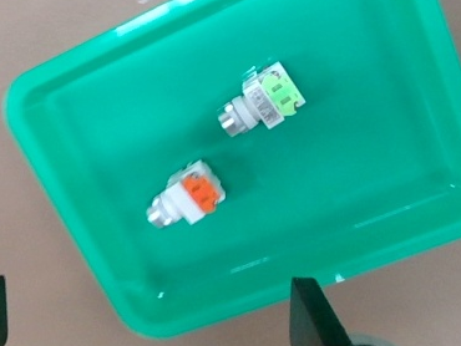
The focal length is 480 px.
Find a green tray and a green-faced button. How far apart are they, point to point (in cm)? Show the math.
Green tray: pixel (376, 40), depth ≈ 37.1 cm
Green-faced button: pixel (275, 95), depth ≈ 35.8 cm
Offset in the image plane ≈ 9.1 cm
Depth offset = 37.1 - 35.8 = 1.3 cm
Distance = √(offset in the image plane² + depth offset²) = √(9.1² + 1.3²) = 9.2 cm
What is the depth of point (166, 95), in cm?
39.7
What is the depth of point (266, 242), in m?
0.425
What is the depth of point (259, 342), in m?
0.453
